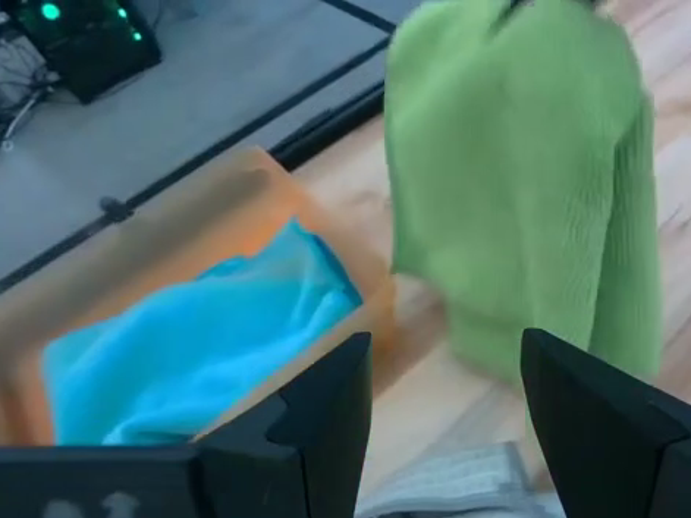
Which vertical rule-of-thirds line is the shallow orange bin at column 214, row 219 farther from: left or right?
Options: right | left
right
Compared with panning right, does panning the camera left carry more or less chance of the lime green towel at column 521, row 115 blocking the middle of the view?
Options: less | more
less
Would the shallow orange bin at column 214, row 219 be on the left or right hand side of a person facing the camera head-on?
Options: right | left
right
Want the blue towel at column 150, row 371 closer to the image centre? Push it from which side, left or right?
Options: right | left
left
